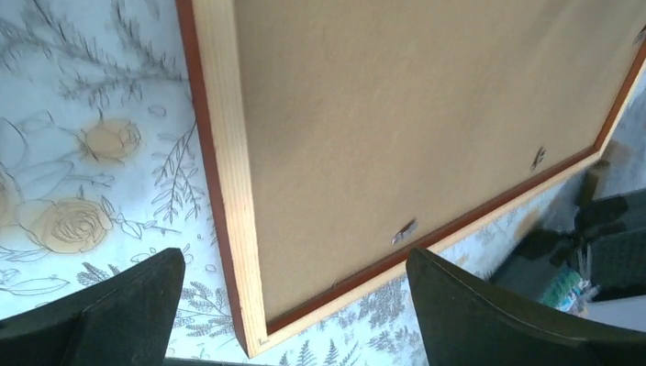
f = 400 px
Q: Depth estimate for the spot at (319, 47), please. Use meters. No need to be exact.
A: 0.17 m
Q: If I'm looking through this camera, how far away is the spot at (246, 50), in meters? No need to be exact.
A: 0.15 m
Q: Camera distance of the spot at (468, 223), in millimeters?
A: 341 mm
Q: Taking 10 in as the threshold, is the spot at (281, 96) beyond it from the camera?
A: no
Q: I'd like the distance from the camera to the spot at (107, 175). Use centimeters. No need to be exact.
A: 15 cm
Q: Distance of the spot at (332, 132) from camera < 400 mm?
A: yes
